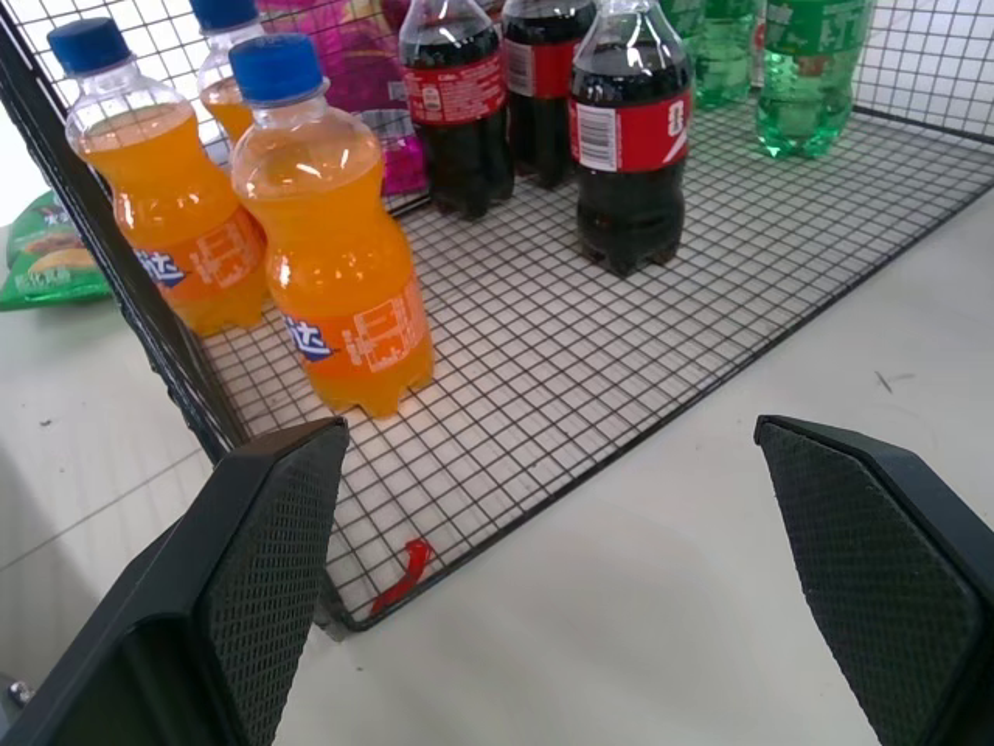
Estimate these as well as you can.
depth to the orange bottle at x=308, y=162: 223 mm
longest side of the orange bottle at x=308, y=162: 164 mm
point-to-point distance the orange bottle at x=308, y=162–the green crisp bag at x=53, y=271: 272 mm
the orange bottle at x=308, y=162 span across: 48 mm
